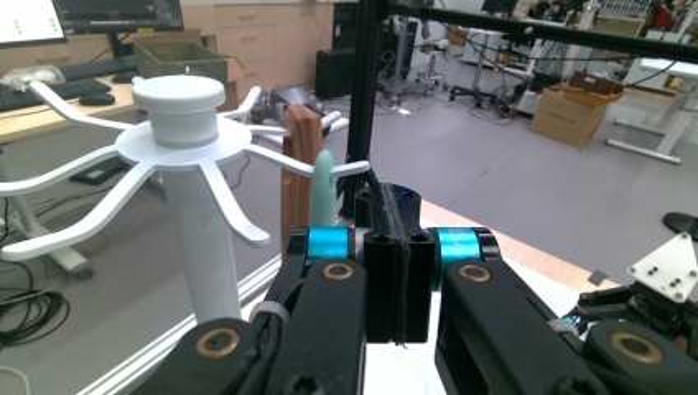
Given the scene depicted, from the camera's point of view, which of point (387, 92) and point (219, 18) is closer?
point (219, 18)

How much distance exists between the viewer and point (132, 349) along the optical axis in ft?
3.784

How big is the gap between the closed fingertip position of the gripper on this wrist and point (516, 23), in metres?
1.174

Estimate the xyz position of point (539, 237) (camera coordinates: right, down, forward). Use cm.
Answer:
(98.2, 21.2, 183.9)

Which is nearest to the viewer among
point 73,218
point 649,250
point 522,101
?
point 73,218

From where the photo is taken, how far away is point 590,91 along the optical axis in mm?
2671

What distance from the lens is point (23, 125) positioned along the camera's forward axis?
41.36 inches

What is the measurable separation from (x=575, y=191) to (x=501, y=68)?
1.835 m

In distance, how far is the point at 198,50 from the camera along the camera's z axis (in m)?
1.562

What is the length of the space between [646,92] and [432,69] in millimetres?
2101

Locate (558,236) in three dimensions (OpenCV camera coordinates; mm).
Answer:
(1099, 207, 1861)

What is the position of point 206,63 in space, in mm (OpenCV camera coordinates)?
(-553, -518, 1380)

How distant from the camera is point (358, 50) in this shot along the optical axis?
55.82 inches

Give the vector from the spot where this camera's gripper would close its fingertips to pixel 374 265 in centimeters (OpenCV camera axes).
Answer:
(-0.4, 0.9, -2.9)

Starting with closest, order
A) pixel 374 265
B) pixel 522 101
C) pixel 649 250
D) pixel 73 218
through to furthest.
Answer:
pixel 374 265, pixel 73 218, pixel 649 250, pixel 522 101

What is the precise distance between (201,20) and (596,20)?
12.641ft

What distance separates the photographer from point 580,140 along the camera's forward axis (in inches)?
111.83

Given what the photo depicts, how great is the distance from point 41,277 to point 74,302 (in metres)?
0.214

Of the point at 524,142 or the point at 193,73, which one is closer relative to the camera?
the point at 193,73

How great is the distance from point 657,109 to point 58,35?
4.606 meters

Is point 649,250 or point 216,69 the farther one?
point 649,250

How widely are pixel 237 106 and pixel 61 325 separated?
1.756 m

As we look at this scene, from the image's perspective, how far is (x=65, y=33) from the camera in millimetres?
1324

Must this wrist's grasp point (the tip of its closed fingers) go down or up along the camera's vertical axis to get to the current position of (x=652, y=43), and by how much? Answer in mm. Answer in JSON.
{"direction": "up", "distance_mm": 398}

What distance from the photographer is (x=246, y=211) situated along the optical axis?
6.048 feet

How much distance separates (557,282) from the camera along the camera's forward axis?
0.675 meters

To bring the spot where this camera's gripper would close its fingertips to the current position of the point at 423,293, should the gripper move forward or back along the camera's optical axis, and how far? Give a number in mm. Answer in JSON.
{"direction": "back", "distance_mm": 28}
